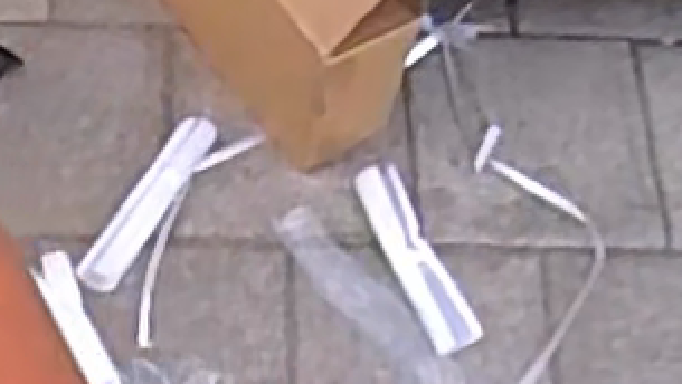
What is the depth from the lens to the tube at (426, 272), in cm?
140.3
